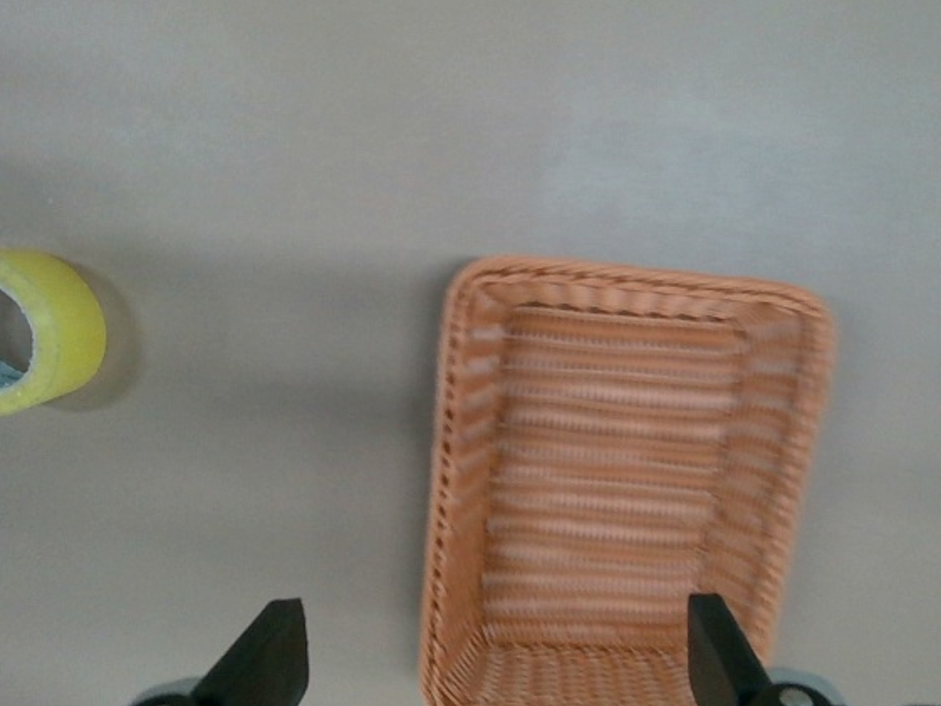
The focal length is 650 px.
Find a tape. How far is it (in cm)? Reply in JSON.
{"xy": [54, 297], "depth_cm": 42.2}
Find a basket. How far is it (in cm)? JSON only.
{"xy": [628, 411], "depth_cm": 47.4}
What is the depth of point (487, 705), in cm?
47.7
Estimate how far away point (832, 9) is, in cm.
41.9
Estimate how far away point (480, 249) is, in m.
0.45
